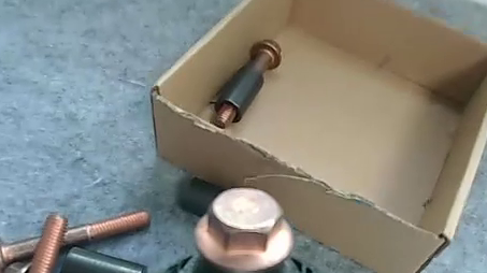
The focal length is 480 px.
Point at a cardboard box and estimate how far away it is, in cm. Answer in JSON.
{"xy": [362, 133], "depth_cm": 30.9}
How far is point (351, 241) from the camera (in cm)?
24.3
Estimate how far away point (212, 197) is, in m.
0.250
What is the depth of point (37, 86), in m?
0.293
